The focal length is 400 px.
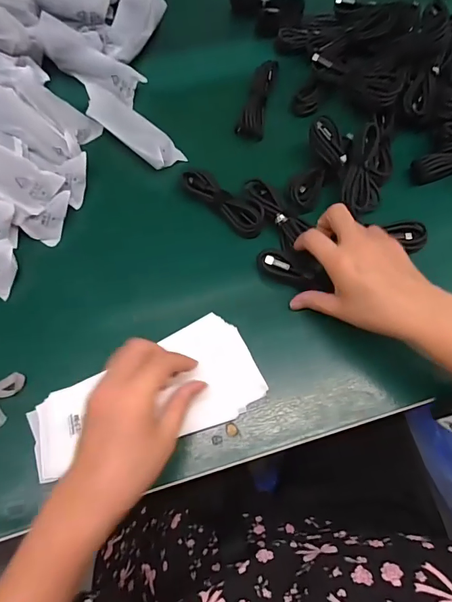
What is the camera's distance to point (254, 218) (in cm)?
42.7

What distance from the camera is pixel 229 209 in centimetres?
43.9

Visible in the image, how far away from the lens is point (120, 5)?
1.754ft

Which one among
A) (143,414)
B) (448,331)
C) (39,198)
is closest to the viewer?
(143,414)

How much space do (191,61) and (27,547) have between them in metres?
0.585

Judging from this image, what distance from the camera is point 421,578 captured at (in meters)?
0.216

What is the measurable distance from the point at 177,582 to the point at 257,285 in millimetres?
288

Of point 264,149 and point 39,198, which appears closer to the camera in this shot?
point 39,198

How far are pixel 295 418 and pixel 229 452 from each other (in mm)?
68

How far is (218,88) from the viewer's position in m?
0.554

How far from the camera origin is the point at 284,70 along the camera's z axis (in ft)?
1.707

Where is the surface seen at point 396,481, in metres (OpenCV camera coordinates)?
(0.193, 0.204, 0.449)

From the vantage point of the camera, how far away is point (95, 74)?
0.503 meters

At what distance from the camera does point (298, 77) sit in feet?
1.705

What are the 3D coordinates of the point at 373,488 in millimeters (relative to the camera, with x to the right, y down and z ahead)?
(170, 217, 457)

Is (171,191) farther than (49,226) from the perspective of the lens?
Yes

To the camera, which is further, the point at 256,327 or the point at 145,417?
the point at 256,327

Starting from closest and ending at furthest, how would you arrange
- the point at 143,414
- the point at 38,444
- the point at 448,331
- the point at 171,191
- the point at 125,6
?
the point at 143,414
the point at 448,331
the point at 38,444
the point at 171,191
the point at 125,6

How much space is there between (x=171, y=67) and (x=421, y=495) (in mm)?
621

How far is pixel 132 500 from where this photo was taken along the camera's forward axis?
272mm

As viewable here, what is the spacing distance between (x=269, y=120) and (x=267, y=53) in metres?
0.110

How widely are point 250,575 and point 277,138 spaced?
1.604 feet

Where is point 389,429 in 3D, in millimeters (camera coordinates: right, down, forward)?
(189, 149, 458)
